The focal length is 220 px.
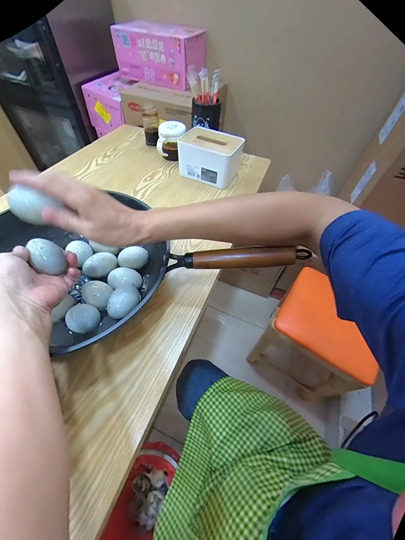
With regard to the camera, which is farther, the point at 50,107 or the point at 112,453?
the point at 50,107

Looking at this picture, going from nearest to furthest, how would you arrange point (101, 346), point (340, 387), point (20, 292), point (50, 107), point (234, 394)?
point (20, 292) < point (101, 346) < point (234, 394) < point (340, 387) < point (50, 107)

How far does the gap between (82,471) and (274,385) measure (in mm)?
931

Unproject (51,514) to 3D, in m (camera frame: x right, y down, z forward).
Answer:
(-0.100, 0.163, 0.144)

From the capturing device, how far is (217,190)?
0.607 meters

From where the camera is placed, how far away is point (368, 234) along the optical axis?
232 mm

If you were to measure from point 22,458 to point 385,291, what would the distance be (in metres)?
0.320

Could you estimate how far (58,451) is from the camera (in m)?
0.168

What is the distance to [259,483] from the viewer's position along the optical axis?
361 millimetres

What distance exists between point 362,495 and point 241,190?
602mm

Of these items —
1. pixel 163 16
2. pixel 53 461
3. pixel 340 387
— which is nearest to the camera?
pixel 53 461

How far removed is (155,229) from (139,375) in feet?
0.725

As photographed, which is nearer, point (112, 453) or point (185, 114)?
point (112, 453)

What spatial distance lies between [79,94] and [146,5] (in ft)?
1.424

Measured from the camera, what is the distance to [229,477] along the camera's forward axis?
0.392 metres

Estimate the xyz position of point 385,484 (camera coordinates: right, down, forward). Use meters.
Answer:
(0.156, 0.183, 0.184)

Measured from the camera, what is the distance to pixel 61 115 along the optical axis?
118.3cm

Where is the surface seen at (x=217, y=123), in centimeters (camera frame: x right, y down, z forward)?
(4.4, -43.3, 63.8)

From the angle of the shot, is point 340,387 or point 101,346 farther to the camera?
point 340,387

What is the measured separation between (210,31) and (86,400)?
1.164m

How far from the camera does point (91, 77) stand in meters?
0.870

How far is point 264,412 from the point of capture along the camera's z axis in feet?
1.537

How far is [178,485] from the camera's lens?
505mm
